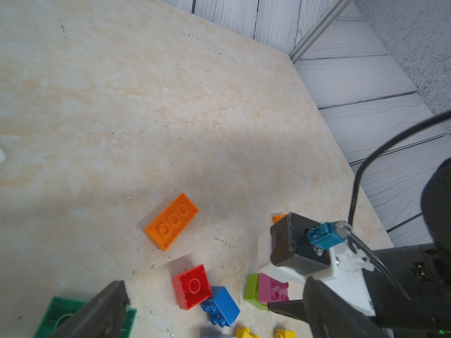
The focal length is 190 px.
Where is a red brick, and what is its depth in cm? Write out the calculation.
Pixel: (192, 285)
Edge pixels: (175, 295), (208, 281)
Size in pixels = √((208 − 175)² + (295 − 281)²) = 36 px
True size ≈ 3.6 cm
Distance = focal length × true size ÷ size in pixels = 190 × 3.6 ÷ 36 = 19.0 cm
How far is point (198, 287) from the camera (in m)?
0.197
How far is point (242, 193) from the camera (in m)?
0.314
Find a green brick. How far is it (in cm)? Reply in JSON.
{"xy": [56, 312], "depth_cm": 14.3}
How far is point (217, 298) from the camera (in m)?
0.195
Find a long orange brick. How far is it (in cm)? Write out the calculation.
Pixel: (172, 221)
Edge pixels: (153, 241), (192, 203)
Size in pixels = √((192 − 153)² + (241 − 203)²) = 54 px
True size ≈ 6.3 cm
Distance = focal length × true size ÷ size in pixels = 190 × 6.3 ÷ 54 = 22.2 cm
